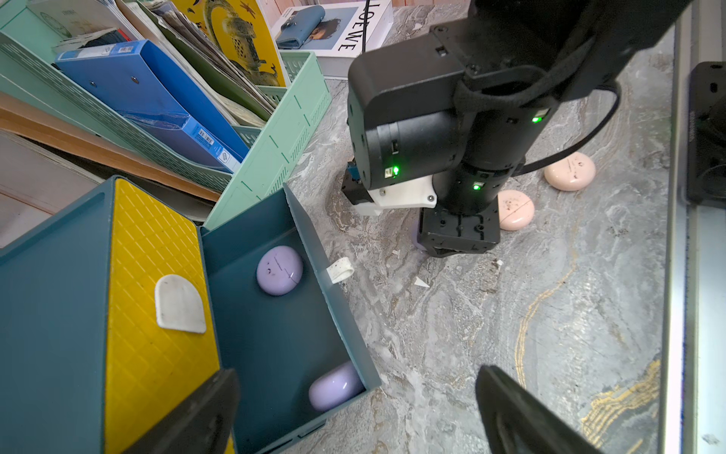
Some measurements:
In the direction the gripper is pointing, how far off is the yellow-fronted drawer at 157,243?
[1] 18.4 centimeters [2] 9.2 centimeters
2
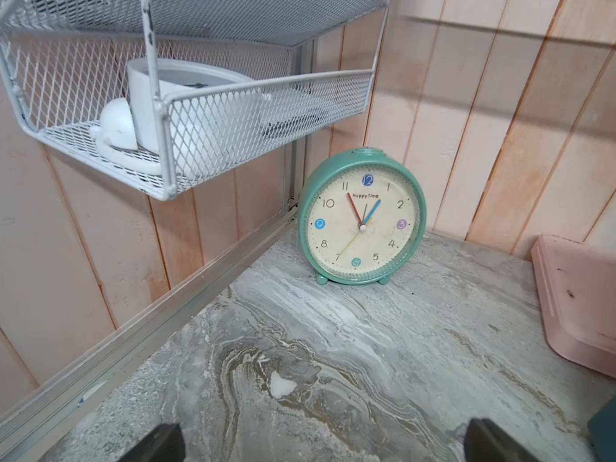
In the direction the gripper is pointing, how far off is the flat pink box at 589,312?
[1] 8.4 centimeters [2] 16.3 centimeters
2
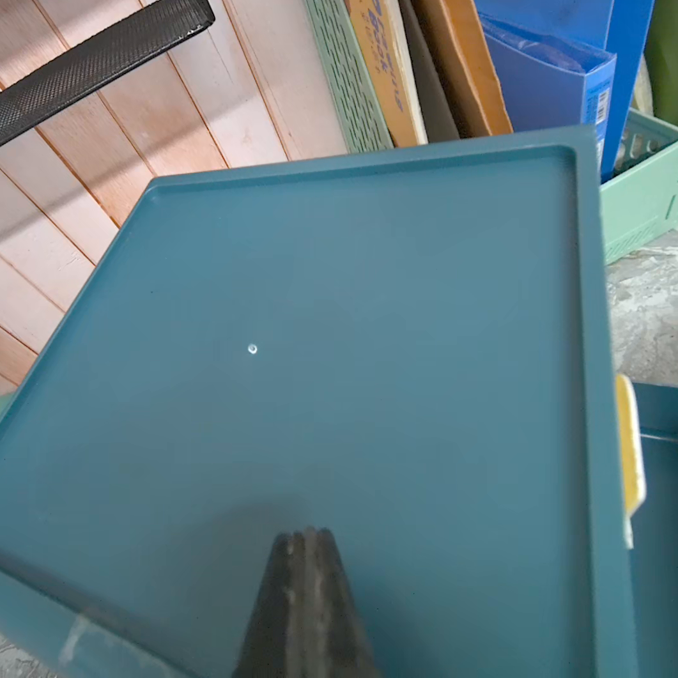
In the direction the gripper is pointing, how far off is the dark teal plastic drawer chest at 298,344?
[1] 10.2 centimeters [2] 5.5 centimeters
2
